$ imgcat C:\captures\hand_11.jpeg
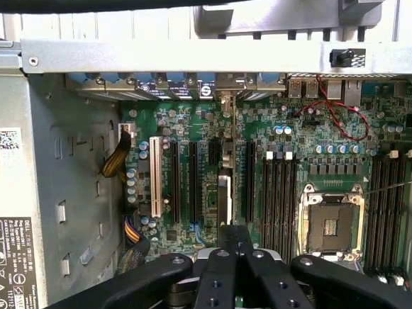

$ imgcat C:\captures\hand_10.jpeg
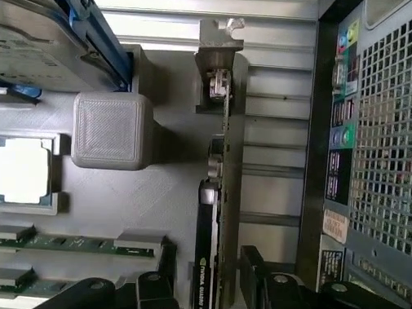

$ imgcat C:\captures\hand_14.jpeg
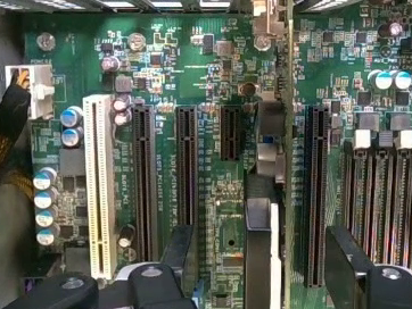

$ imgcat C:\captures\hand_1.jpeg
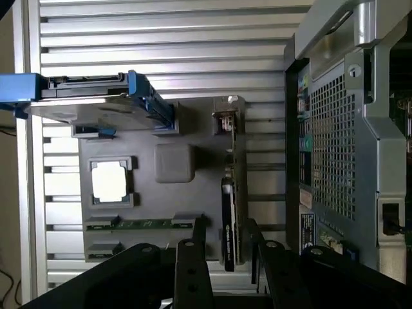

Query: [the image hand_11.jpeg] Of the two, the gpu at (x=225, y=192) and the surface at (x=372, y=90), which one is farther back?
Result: My answer is the surface at (x=372, y=90).
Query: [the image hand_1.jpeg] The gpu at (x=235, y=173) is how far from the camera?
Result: It's roughly 25.4 centimetres from the lens.
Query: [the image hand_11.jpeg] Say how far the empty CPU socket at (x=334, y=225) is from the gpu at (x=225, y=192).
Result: Just about 16.3 centimetres.
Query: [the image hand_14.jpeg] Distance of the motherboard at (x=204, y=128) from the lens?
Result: The camera is 21.4 centimetres from the motherboard at (x=204, y=128).
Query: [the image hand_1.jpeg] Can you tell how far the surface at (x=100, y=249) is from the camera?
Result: It's 31.2 centimetres away.
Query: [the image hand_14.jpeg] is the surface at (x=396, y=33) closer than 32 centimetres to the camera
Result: Yes.
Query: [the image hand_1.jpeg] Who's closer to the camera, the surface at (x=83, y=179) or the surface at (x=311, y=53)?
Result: Looks like the surface at (x=311, y=53).
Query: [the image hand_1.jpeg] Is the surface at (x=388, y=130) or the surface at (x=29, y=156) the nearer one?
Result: The surface at (x=388, y=130), I think.
